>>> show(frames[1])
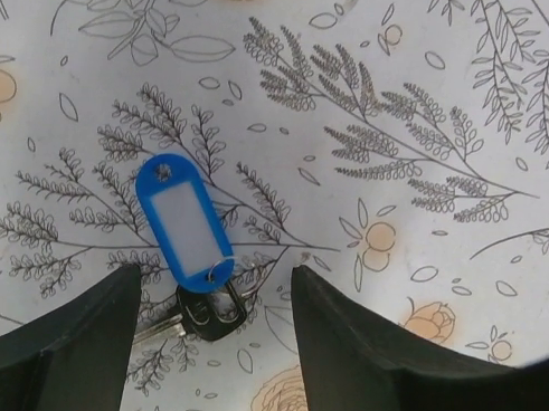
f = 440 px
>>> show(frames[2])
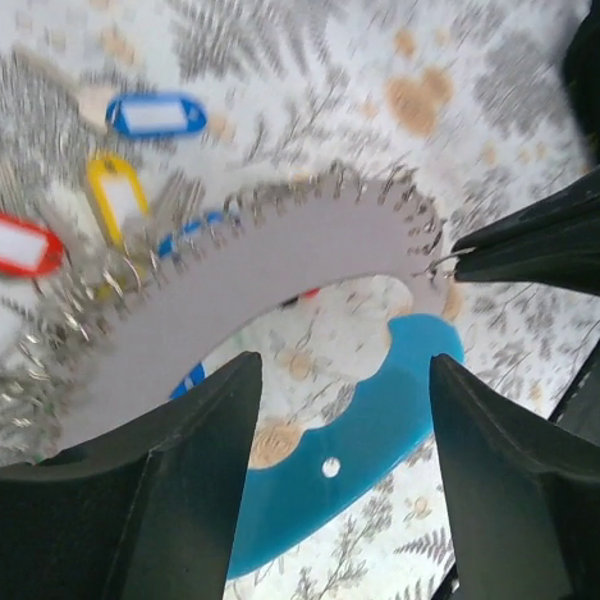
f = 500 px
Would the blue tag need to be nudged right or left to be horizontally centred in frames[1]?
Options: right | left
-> right
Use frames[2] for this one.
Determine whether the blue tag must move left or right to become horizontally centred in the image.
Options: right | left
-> right
